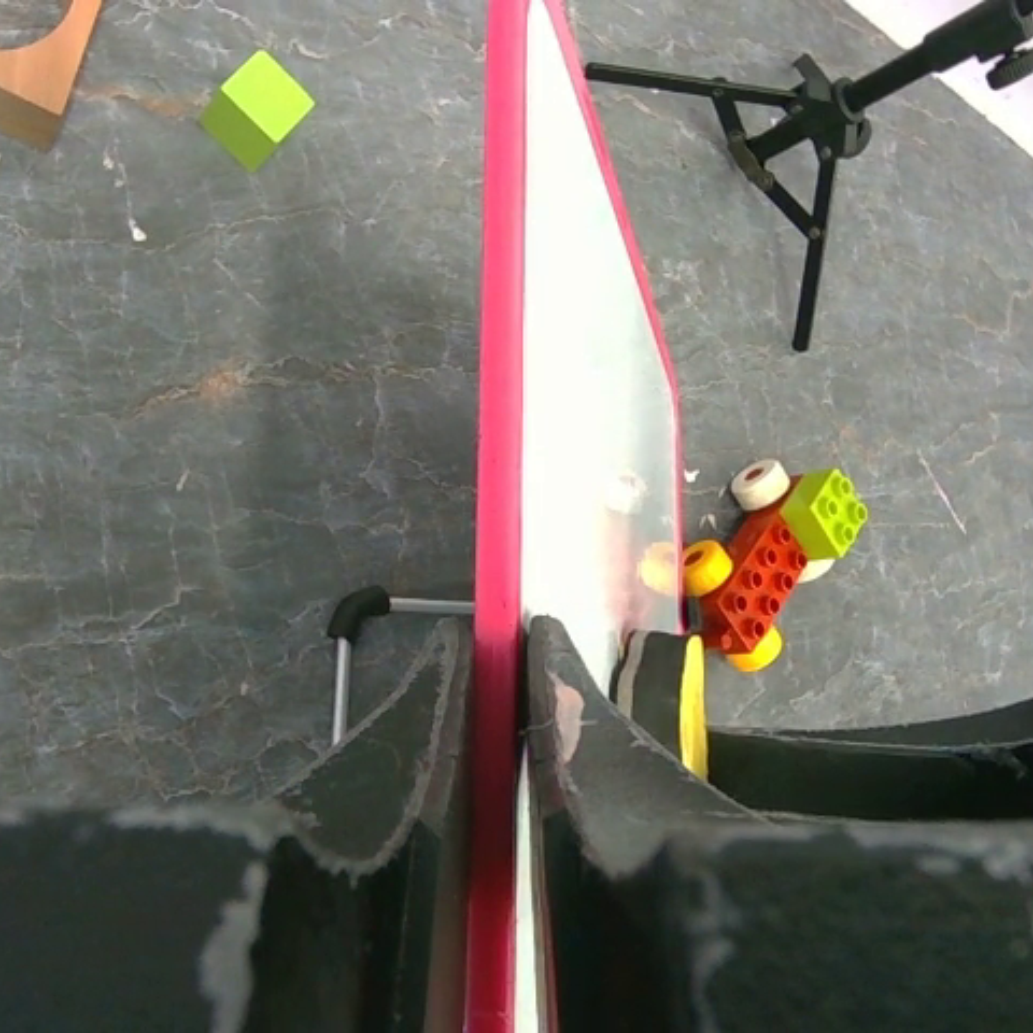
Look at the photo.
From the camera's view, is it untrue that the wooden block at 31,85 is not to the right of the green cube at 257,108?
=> no
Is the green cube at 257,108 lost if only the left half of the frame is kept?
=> no
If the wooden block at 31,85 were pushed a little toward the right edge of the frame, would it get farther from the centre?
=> no
